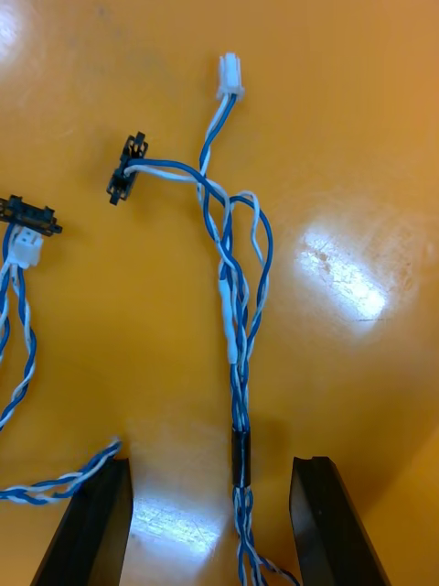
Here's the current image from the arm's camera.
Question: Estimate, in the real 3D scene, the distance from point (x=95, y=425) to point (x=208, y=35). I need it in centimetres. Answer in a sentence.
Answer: A straight line from point (x=95, y=425) to point (x=208, y=35) would be 10.2 centimetres long.

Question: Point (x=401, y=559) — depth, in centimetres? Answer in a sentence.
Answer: The distance from the camera to point (x=401, y=559) is 12.8 centimetres.

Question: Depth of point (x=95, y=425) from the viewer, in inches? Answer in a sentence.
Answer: Point (x=95, y=425) lies at roughly 3.9 inches from the camera.

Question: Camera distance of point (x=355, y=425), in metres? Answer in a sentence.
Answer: Point (x=355, y=425) appears at a camera distance of 0.114 metres.

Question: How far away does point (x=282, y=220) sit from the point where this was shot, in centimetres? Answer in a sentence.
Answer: Seen from the camera, point (x=282, y=220) lies at a depth of 9.5 centimetres.

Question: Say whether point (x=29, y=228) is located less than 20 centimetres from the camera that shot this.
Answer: yes

